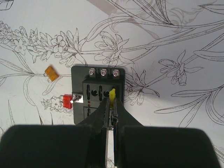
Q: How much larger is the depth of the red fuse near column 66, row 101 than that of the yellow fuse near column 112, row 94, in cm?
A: 5 cm
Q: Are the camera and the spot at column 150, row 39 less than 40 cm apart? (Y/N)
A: Y
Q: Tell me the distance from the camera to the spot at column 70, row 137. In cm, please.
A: 3 cm
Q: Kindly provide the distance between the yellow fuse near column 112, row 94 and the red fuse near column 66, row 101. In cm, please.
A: 8 cm
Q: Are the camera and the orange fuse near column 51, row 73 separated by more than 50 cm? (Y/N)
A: N
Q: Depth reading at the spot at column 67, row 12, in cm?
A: 17 cm
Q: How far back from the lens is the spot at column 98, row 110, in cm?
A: 10 cm
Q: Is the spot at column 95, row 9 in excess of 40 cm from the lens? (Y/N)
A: N
